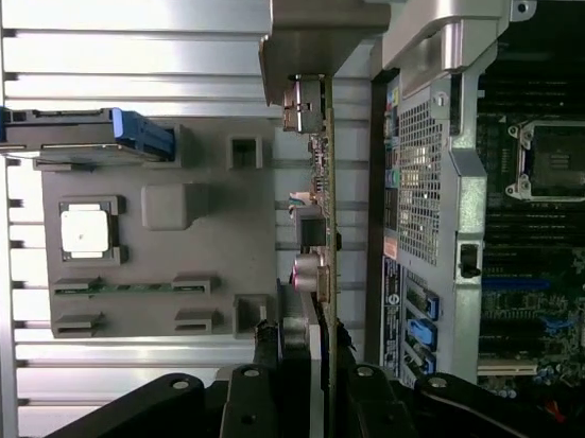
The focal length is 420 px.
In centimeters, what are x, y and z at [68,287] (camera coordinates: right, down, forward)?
(-20.3, 6.3, 37.2)

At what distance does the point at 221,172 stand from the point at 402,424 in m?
0.336

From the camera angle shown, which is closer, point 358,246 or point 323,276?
point 323,276

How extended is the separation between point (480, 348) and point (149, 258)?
0.331 metres

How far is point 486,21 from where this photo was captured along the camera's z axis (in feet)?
0.774

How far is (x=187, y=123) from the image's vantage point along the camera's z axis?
39.0 centimetres

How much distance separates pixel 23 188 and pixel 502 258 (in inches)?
18.25

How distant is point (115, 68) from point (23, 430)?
372mm

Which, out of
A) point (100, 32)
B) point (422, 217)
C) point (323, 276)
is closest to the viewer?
point (323, 276)

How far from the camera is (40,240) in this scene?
398 mm

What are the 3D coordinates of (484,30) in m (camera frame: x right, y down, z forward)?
(0.109, -0.107, 0.237)

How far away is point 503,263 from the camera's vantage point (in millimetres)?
401

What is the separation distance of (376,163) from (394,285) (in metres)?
0.117

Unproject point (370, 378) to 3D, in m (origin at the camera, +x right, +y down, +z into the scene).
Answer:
(0.019, 0.040, 0.105)

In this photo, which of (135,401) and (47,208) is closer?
(135,401)

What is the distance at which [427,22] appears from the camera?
24.8 cm

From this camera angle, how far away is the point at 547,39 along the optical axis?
321 mm

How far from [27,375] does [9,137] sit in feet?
0.932

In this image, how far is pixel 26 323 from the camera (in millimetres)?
406

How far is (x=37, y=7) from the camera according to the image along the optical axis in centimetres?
38.2

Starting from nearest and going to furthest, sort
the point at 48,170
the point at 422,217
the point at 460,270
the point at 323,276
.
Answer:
1. the point at 323,276
2. the point at 460,270
3. the point at 422,217
4. the point at 48,170

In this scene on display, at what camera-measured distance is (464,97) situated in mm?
252

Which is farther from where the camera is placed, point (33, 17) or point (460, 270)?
point (33, 17)
